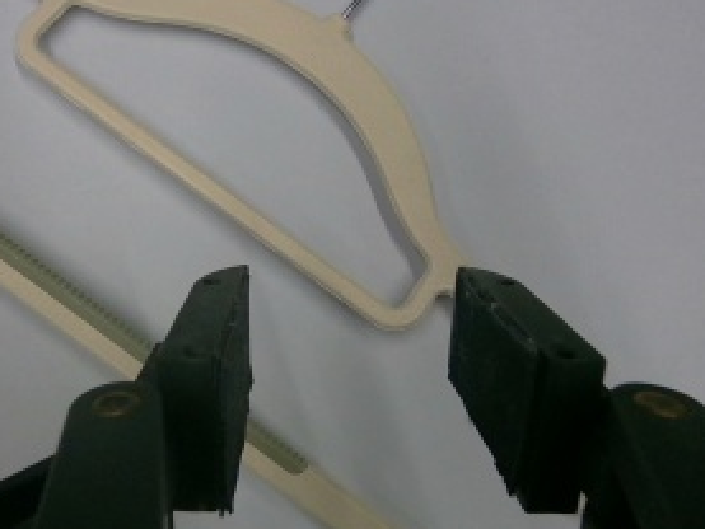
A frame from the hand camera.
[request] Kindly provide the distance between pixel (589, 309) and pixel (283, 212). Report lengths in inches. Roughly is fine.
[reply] 4 inches.
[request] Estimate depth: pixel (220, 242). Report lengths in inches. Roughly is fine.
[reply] 7 inches.
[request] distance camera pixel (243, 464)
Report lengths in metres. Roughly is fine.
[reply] 0.16 metres.
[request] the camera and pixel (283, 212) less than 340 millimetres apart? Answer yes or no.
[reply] Yes.
